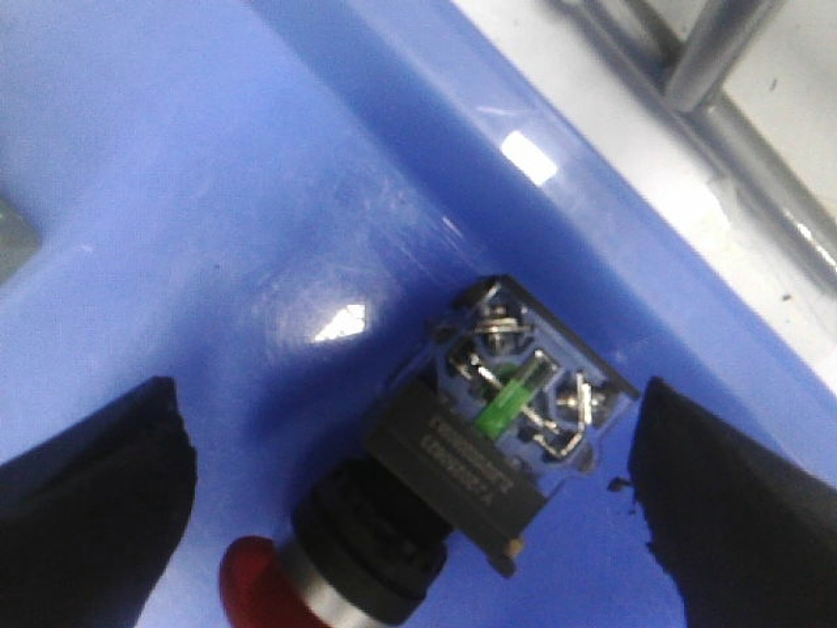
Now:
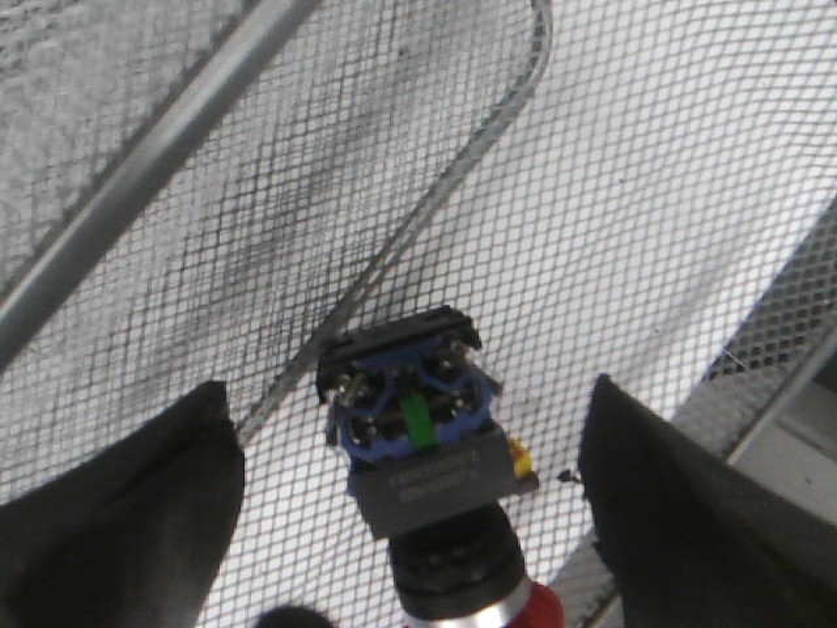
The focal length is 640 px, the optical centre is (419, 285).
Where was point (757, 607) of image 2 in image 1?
on the gripper
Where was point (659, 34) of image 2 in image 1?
out of view
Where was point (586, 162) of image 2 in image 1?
out of view
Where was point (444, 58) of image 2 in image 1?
out of view
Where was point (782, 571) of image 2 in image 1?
on the gripper
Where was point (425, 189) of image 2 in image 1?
out of view
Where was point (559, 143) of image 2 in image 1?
out of view
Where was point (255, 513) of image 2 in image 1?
out of view
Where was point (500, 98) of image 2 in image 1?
out of view
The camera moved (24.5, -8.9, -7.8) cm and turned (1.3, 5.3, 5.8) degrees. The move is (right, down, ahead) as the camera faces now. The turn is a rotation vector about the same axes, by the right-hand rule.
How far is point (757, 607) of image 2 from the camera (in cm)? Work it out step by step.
In image 1: it moves with the camera, so can't triangulate
Depth ≈ 6.8 cm
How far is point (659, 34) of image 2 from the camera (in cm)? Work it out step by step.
In image 1: out of view, so can't triangulate
Depth ≈ 24.7 cm
